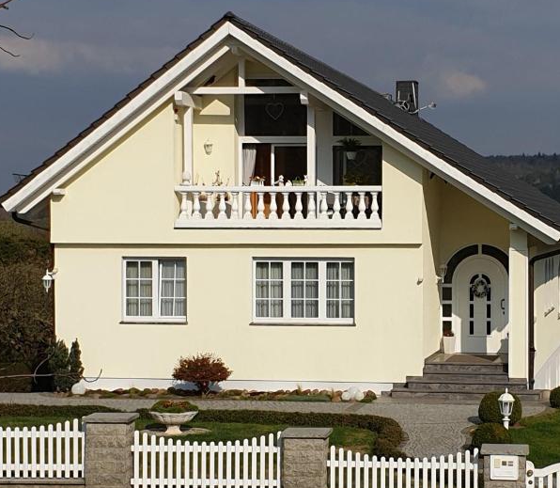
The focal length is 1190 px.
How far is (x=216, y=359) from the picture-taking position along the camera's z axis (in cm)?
2410

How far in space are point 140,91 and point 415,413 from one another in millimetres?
8367

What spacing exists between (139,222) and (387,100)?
40.7ft

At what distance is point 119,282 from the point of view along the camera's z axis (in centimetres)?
2462

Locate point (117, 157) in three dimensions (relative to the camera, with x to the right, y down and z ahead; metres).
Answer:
(-3.31, -1.76, 24.42)

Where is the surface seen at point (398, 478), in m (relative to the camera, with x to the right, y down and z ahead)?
(1.40, 2.77, 13.94)

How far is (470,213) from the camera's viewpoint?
2573 cm

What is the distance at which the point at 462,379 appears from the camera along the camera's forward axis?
76.9 ft

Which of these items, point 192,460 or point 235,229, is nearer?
point 192,460

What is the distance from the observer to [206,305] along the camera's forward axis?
2432 centimetres

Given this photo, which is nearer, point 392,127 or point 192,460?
point 192,460

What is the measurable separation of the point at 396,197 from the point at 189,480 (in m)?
10.6

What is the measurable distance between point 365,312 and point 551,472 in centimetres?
1067

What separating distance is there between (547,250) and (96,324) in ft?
32.3

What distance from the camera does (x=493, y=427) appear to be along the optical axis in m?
17.9

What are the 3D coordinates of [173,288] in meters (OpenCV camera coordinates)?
(-2.21, 0.92, 24.66)

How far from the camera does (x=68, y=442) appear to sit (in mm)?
14933

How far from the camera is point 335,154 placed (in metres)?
24.9

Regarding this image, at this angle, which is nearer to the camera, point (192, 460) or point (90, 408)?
point (192, 460)

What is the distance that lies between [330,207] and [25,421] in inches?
313

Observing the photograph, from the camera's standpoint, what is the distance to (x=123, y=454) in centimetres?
1455
